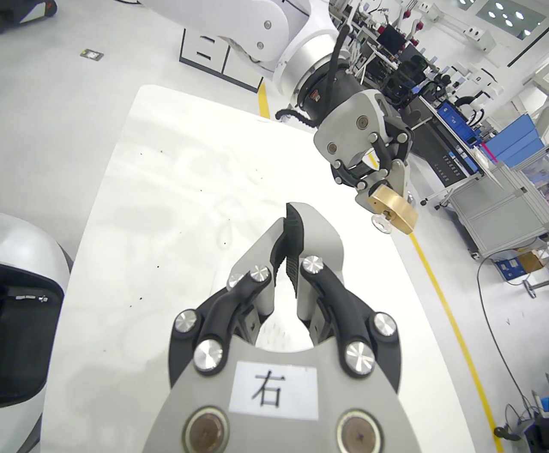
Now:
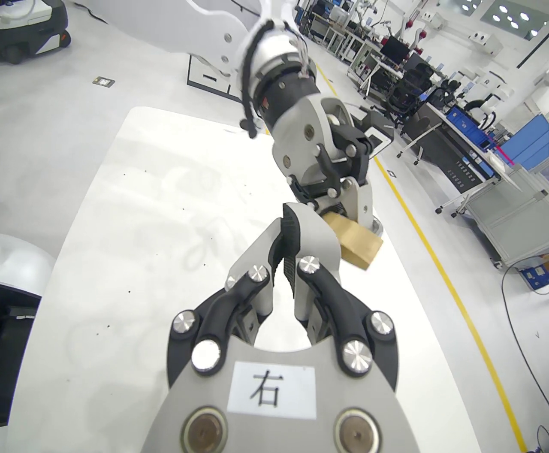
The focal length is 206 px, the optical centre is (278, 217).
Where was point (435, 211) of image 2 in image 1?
[421, 203]
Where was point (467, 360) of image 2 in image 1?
[443, 342]
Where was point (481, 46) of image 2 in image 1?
[475, 41]
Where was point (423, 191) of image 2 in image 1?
[410, 183]
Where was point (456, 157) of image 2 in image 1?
[443, 151]
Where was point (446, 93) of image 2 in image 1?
[438, 88]
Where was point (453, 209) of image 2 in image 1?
[437, 201]
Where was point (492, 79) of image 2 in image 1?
[483, 76]
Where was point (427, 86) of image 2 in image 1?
[420, 79]
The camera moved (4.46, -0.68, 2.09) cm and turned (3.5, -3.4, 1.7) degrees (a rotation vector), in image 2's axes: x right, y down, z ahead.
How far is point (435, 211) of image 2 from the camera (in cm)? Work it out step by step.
Match in image 1: (421, 203)
Lens distortion: small
With the camera's turn undone = (421, 203) rotated by (-3.5, 3.4, -1.7) degrees = (439, 211)
Disparity in x = 439 - 435 = 4 px, too small to triangulate
Depth by eye ≈ 240.4 cm
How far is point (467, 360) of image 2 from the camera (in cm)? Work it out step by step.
Match in image 1: (443, 342)
Lens distortion: too large to triangulate
Depth by eye ≈ 127.7 cm
